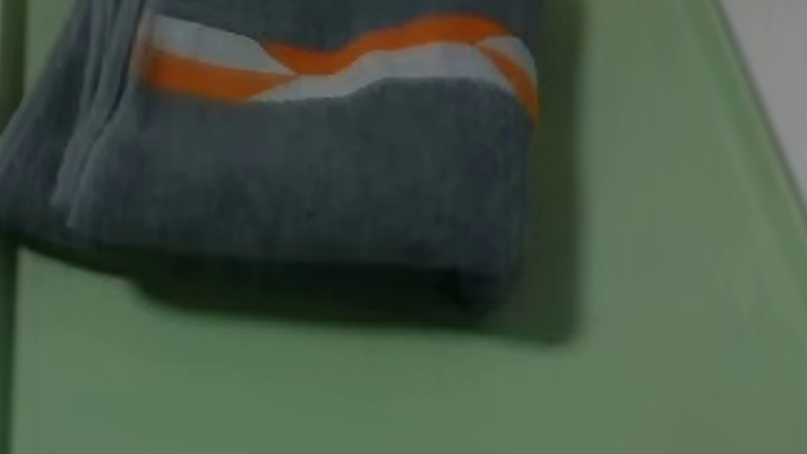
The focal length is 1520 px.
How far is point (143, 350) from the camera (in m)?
0.47
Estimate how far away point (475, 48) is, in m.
0.49
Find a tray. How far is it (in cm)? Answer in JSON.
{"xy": [668, 410], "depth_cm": 45.9}
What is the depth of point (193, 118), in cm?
47.8
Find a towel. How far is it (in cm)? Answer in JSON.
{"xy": [286, 83], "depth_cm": 48.9}
